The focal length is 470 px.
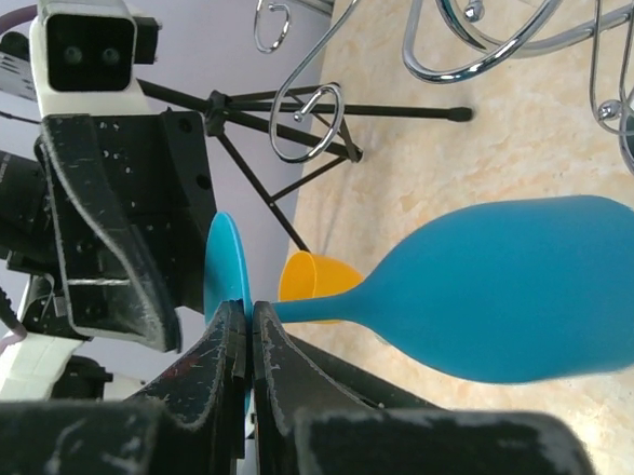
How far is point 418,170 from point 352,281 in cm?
20.6

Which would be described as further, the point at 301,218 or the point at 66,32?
the point at 301,218

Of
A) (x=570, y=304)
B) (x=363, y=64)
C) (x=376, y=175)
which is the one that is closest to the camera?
(x=570, y=304)

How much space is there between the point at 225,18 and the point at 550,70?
0.630 metres

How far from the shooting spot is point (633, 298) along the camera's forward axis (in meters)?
0.179

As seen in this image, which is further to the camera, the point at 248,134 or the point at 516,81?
the point at 248,134

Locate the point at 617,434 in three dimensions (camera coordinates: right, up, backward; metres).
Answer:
(0.239, -0.159, -0.402)

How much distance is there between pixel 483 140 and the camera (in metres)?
0.574

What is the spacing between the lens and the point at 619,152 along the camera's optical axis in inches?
17.48

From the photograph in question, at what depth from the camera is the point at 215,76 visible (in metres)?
0.901

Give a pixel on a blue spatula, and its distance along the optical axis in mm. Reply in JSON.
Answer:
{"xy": [516, 292], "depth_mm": 172}

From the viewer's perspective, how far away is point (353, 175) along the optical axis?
0.790 metres

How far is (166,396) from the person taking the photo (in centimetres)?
7.1

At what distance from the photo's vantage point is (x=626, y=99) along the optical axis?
43.3 cm

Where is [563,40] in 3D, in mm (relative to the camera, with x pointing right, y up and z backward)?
(141, 114, -287)

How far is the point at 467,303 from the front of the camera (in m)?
0.173

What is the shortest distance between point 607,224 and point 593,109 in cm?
32.3

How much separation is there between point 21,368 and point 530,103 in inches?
22.59
